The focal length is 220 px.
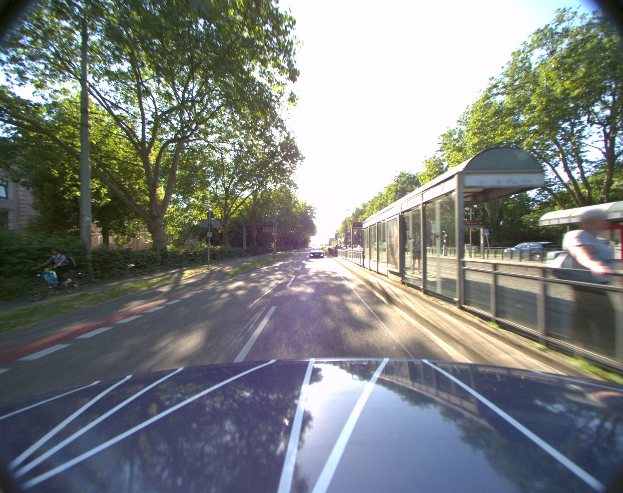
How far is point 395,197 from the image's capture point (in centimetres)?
5054

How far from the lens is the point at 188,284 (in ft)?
32.9

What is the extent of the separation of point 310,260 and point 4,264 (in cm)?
2006

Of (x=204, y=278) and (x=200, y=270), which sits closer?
(x=204, y=278)

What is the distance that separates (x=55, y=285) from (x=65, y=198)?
17285 millimetres

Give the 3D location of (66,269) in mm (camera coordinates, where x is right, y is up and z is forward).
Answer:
(-8165, -668, 7256)

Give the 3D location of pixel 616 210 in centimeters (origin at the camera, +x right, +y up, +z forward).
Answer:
(1279, 162, 921)

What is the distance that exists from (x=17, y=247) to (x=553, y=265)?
42.9 ft

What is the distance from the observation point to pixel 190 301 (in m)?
6.99

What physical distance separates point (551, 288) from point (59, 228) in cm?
3087

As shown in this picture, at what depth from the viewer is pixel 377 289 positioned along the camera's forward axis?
7.42 meters

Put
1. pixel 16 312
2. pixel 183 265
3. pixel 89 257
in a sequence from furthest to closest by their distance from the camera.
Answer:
pixel 183 265
pixel 89 257
pixel 16 312

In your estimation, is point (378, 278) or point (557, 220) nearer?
point (378, 278)

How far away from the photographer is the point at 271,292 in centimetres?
817

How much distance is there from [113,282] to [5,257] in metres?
3.62

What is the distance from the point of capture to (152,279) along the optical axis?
11164 mm

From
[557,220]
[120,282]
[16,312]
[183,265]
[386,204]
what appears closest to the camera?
[16,312]

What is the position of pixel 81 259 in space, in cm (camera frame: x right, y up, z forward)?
(-944, -42, 891)

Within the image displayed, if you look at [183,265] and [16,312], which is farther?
[183,265]

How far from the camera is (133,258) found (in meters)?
11.6

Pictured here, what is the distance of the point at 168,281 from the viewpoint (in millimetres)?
10345

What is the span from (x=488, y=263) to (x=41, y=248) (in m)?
22.5

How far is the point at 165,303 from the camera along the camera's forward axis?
687 cm
